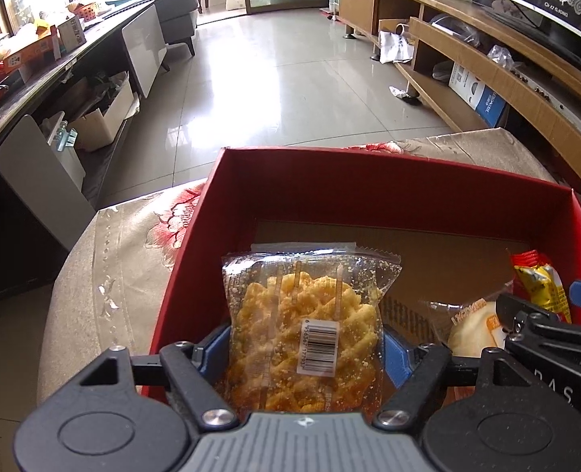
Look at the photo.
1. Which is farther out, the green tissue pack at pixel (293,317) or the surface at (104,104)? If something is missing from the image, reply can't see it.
can't see it
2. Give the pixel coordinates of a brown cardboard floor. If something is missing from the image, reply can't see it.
(443,261)
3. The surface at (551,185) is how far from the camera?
roughly 16 centimeters
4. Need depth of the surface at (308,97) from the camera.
roughly 91 centimeters
